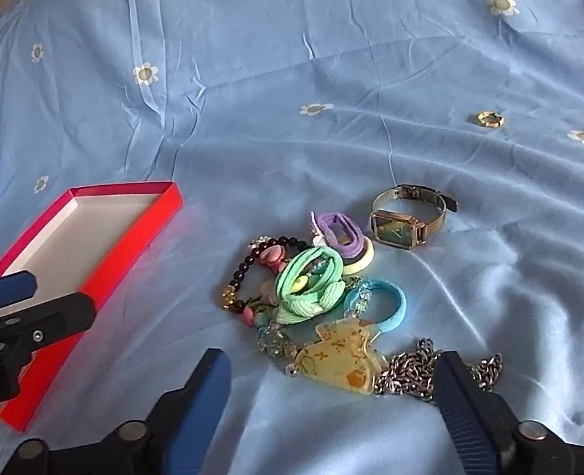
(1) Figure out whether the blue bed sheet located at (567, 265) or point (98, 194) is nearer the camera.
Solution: The blue bed sheet located at (567, 265).
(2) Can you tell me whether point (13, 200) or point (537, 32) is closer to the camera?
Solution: Point (537, 32).
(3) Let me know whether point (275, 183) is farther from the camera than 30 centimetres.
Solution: Yep.
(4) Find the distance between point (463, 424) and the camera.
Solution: Approximately 8.0 centimetres.
